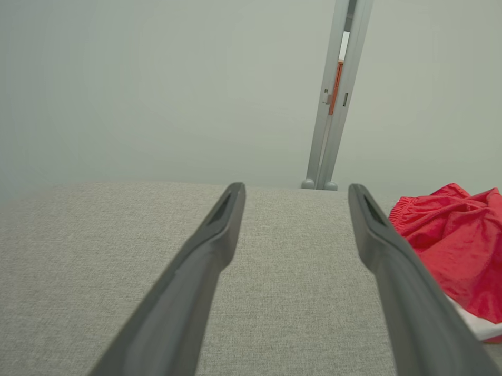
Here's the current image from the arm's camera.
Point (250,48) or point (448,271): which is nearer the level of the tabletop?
point (448,271)
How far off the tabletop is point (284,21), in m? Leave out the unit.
0.265
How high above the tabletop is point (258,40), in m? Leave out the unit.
0.221
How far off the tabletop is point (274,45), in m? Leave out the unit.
0.213
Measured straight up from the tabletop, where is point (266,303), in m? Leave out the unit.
0.000
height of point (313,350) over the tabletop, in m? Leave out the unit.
0.000
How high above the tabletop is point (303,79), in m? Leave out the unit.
0.142
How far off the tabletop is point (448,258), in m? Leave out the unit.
0.052
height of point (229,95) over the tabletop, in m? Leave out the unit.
0.089
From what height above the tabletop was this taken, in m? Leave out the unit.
0.214
